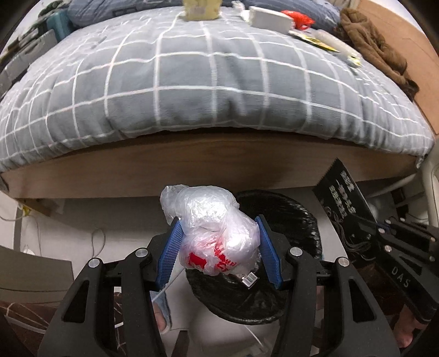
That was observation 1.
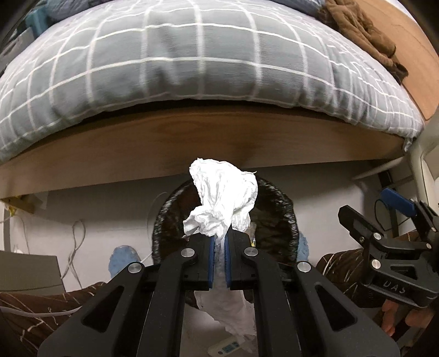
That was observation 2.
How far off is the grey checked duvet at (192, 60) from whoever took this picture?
Around 106 millimetres.

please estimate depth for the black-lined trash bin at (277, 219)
Around 346 millimetres.

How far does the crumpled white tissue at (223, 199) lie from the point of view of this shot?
Around 122 millimetres.

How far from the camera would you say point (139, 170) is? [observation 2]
Around 274 millimetres.

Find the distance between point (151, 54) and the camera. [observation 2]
Around 97 millimetres.

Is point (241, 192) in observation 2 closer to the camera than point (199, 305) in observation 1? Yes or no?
Yes.

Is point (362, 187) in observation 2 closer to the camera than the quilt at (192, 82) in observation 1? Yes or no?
No.

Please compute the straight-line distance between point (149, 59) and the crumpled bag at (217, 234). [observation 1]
Around 152 millimetres.

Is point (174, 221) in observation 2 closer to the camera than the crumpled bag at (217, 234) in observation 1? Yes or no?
No.

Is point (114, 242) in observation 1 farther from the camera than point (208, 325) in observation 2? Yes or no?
Yes.

